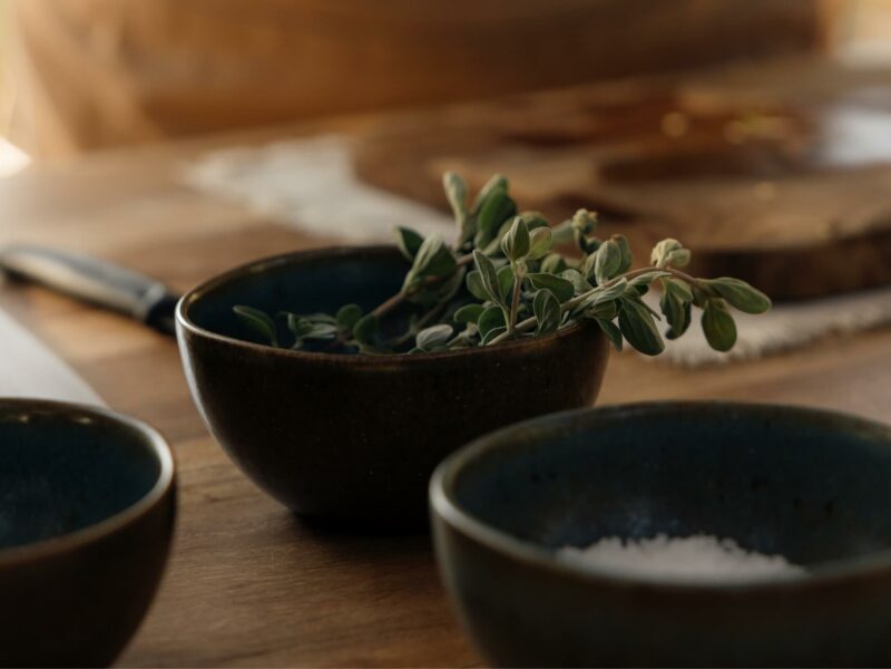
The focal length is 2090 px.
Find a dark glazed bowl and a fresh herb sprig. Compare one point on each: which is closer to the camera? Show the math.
Dark glazed bowl: at (358, 398), depth ≈ 52.6 cm
Fresh herb sprig: at (524, 288), depth ≈ 58.6 cm
Depths: 52.6 < 58.6
Closer: dark glazed bowl
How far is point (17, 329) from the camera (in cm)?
77.8
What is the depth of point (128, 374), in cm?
72.3
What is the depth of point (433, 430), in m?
0.53
